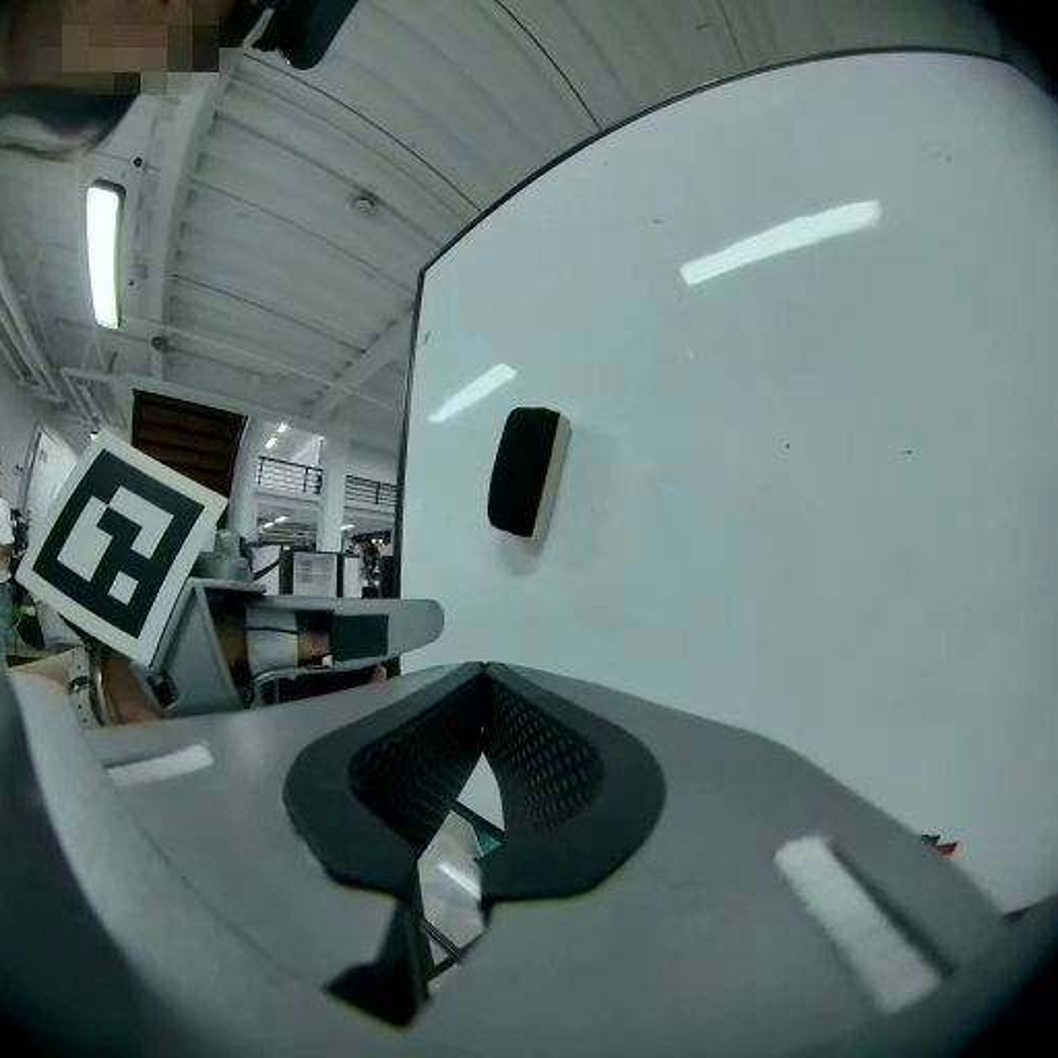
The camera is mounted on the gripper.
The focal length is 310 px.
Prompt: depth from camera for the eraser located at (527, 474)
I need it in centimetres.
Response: Roughly 24.3 cm.

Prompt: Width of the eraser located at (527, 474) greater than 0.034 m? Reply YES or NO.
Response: YES.

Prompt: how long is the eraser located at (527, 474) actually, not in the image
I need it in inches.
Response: Best guess, 4.1 in.

